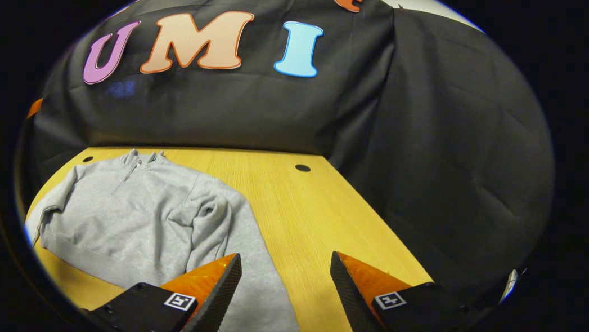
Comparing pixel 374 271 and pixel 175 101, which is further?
pixel 175 101

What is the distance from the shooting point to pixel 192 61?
446mm

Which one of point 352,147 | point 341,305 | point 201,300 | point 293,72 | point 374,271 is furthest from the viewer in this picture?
point 352,147

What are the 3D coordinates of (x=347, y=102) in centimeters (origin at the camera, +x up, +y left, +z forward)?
(31.0, -22.5, 70.5)

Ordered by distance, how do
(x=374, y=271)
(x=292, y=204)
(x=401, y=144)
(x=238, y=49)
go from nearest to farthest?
1. (x=374, y=271)
2. (x=292, y=204)
3. (x=238, y=49)
4. (x=401, y=144)

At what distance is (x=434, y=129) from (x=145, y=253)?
0.953 metres

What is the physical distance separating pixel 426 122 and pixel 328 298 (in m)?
0.774

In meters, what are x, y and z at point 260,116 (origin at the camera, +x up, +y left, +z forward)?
(0.204, 0.121, 0.630)

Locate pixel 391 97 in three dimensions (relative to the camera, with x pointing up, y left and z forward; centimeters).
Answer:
(38.3, -46.4, 72.1)

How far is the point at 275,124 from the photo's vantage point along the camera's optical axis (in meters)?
0.662

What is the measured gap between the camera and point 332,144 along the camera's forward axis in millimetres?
780

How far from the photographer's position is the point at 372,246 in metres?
0.320

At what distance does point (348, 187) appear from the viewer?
0.551m

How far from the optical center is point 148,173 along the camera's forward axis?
0.365m

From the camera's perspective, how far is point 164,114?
1.663 ft

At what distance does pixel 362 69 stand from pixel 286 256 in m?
0.841

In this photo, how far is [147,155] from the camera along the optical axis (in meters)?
0.468

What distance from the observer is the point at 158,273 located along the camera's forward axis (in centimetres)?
15.5

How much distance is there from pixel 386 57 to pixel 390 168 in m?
0.646

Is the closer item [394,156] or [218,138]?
[218,138]

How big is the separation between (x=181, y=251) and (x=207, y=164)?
363mm

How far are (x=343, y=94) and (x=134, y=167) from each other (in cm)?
81.3

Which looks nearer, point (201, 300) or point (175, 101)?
point (201, 300)
